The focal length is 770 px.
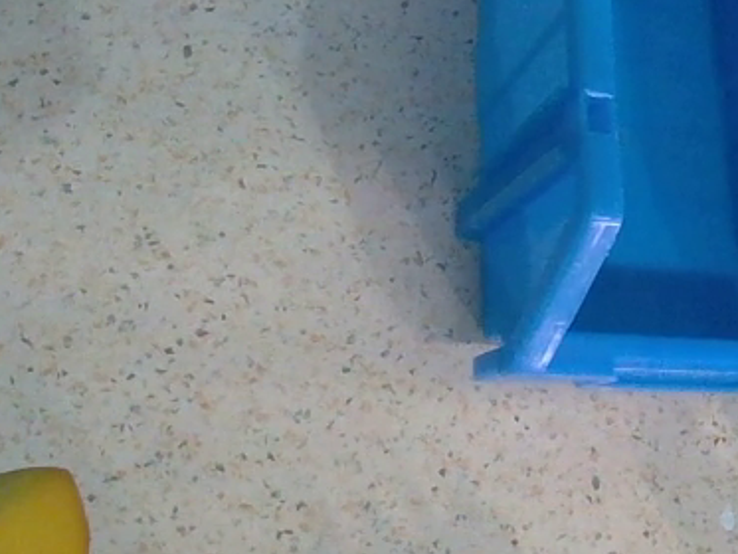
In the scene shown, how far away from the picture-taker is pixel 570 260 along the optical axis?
8.38 inches

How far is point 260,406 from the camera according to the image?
281mm

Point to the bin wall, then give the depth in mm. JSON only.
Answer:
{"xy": [543, 234], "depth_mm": 238}

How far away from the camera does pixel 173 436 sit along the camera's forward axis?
0.272 meters

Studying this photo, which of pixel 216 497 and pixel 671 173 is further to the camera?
pixel 671 173

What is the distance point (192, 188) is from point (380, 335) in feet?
0.291

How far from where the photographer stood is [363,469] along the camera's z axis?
284 mm

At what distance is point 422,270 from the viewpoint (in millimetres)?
306

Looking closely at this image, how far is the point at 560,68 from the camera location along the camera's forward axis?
0.748 feet

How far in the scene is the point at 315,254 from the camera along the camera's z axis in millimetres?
297

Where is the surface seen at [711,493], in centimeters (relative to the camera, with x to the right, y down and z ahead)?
(14.3, 9.1, 31.4)

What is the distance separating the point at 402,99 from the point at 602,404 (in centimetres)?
15.1

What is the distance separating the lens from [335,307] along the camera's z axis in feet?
0.966

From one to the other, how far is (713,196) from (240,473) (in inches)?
9.43

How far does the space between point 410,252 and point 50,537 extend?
0.731 ft

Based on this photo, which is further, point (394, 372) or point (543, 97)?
point (394, 372)

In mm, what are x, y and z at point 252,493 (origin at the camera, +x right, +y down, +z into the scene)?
(-39, 74, 274)

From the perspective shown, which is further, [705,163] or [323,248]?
[705,163]
